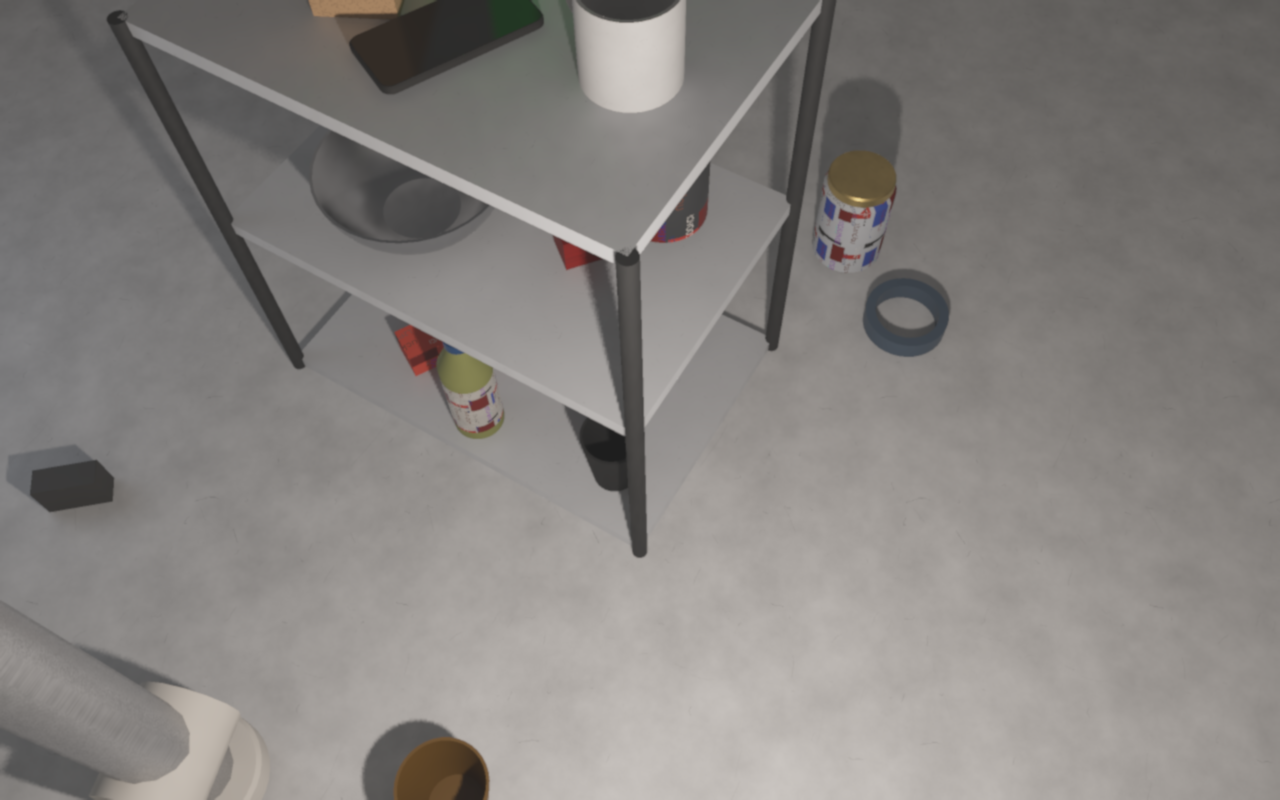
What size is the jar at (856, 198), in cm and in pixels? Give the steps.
Physical size: about 15.0 cm
Edge pixels: (839, 270), (868, 151)
Size in the image = sqrt((868 - 839)^2 + (270 - 151)^2) = 122 px
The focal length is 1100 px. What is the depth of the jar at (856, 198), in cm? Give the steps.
Distance from the camera = focal length * physical size / size in the image = 1100 * 15.0 / 122 = 135.2 cm
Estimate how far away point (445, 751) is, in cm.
103.0
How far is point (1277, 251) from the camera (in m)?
1.387
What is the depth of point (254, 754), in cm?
105.8
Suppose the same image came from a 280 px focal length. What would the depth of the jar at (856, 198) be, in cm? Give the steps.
Distance from the camera = focal length * physical size / size in the image = 280 * 15.0 / 122 = 34.4 cm
